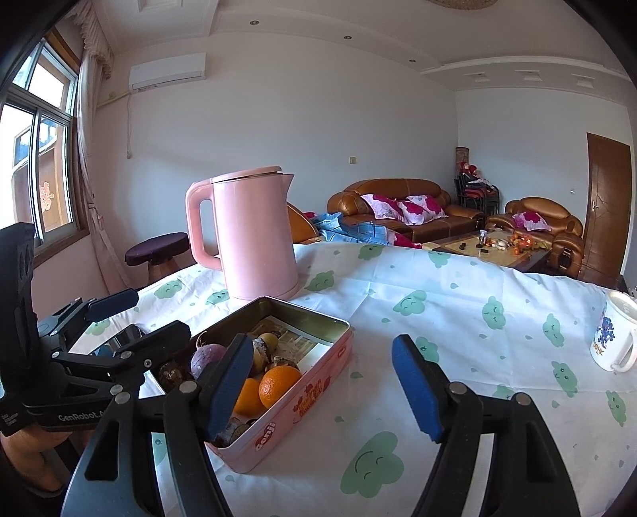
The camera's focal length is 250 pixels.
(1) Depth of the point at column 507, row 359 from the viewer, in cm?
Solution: 23.6 centimetres
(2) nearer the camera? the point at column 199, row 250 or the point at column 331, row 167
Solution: the point at column 199, row 250
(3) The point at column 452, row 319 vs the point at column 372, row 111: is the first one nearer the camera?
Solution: yes
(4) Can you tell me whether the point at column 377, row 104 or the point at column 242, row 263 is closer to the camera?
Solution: the point at column 242, row 263
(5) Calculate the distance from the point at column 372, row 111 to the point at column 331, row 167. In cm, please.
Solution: 107.4 centimetres
